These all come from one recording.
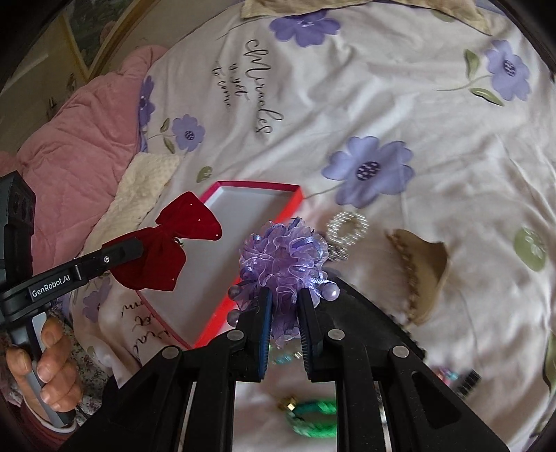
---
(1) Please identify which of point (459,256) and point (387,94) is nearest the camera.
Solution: point (459,256)
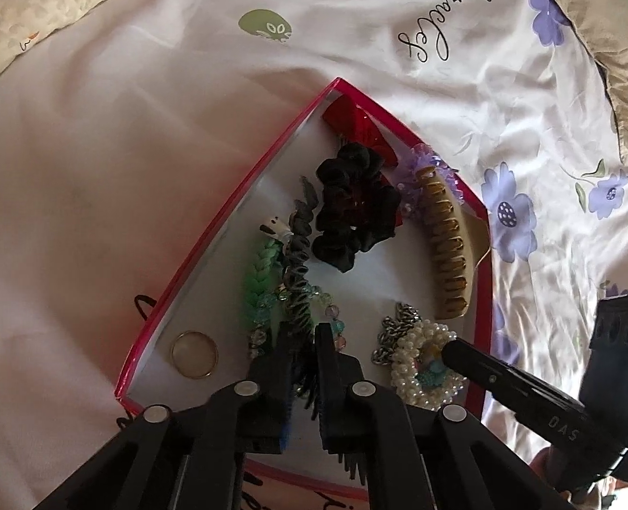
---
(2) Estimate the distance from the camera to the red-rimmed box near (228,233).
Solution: 15.4 centimeters
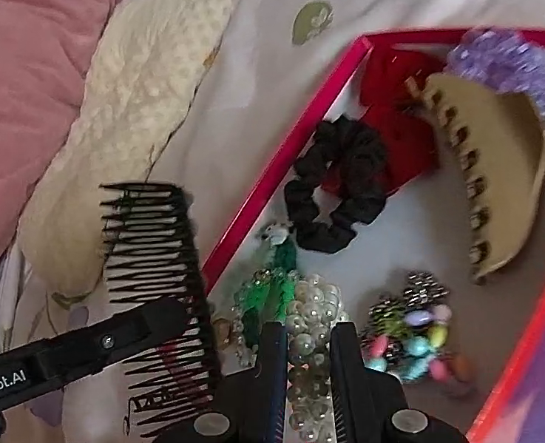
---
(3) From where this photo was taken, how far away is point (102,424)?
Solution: 30.5 centimeters
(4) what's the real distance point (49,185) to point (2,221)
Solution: 8.9 centimeters
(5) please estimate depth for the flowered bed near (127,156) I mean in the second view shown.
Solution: 14.0 centimeters
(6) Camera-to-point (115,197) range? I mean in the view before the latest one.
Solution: 13.0 centimeters
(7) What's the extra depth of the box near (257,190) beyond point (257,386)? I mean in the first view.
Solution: 21.5 centimeters
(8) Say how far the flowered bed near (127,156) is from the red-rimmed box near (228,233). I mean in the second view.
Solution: 7.8 centimeters
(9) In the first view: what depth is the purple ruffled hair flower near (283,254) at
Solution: 13.3 centimeters
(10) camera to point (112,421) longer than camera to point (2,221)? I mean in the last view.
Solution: no
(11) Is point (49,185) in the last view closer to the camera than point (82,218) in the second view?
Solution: no
